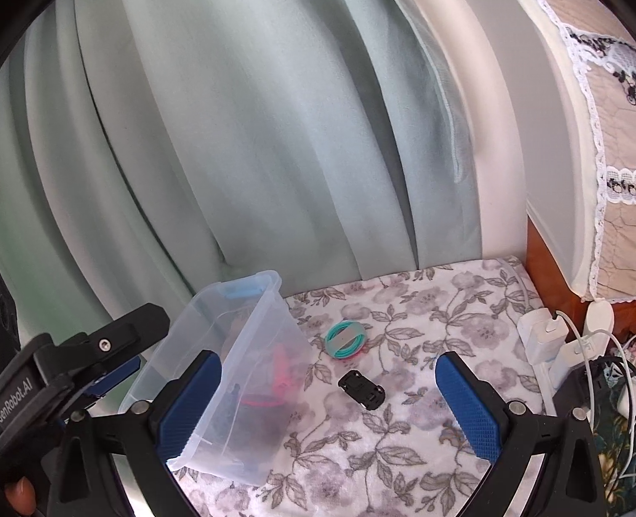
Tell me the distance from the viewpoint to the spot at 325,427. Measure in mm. roughly 297 millimeters
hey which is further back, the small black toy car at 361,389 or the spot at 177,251 the spot at 177,251
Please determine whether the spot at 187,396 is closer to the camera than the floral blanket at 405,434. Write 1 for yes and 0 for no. 1
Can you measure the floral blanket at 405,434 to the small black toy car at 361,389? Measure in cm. roughly 8.7 centimeters
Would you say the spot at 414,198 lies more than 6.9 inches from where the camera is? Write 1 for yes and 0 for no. 1
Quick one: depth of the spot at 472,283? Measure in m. roughly 0.388 meters
